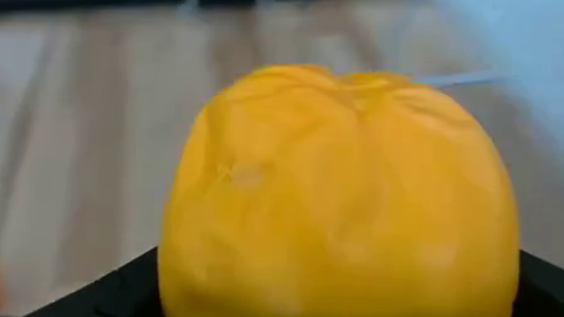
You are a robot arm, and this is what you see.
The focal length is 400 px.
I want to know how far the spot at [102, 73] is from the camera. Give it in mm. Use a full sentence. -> The estimated depth of the spot at [102, 73] from the camera is 447 mm.
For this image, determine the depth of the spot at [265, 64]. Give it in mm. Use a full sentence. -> The photo places the spot at [265, 64] at a depth of 476 mm.
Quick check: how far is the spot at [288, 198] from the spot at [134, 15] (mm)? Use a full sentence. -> Taking depth into account, the spot at [288, 198] and the spot at [134, 15] are 536 mm apart.
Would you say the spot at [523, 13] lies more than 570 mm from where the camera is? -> No
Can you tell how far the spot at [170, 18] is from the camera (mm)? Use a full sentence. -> From where the picture was taken, the spot at [170, 18] is about 533 mm away.
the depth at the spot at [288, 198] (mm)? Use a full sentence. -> Relative to the camera, the spot at [288, 198] sits at a depth of 69 mm.
